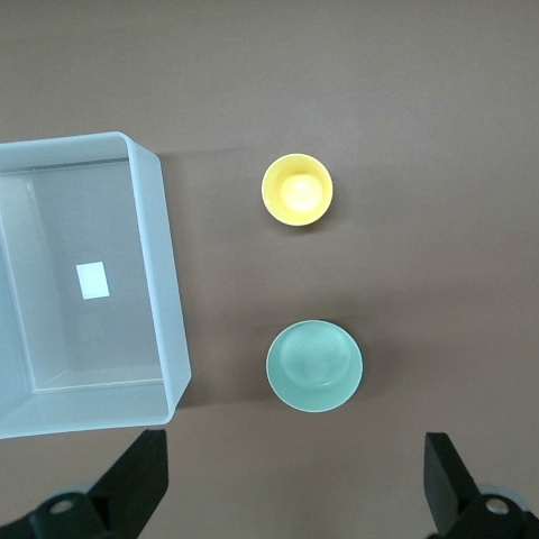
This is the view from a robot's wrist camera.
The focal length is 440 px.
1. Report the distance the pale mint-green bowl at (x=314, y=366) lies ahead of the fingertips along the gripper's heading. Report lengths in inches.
16.3 in.
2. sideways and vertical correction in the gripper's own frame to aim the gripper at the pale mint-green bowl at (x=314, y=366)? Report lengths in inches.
0.2 in left, then 3.9 in down.
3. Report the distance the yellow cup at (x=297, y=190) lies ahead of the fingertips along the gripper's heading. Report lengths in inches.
15.5 in.
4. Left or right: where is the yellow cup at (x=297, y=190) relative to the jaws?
Left.
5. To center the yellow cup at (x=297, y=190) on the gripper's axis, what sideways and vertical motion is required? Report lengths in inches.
1.0 in left, then 5.3 in up.
